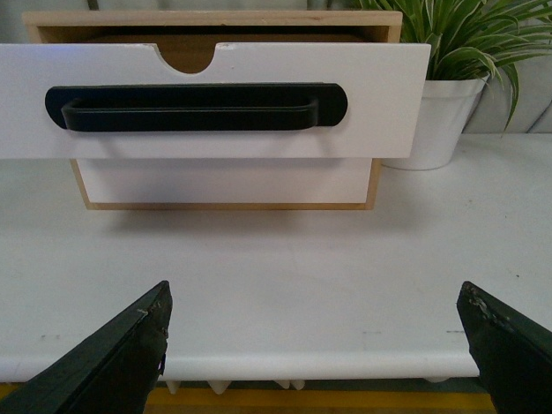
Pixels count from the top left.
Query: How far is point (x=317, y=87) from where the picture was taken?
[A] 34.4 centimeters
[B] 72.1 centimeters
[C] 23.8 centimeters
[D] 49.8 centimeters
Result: [C]
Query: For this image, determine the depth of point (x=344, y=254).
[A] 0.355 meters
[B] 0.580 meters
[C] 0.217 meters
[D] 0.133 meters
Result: [A]
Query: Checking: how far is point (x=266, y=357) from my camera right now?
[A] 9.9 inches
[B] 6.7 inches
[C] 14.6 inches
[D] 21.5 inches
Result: [A]
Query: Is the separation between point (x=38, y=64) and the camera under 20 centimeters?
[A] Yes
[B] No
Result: [B]
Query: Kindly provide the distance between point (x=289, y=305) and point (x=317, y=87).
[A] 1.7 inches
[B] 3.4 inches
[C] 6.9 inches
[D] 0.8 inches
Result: [C]
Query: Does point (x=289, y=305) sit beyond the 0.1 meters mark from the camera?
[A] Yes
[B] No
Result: [A]
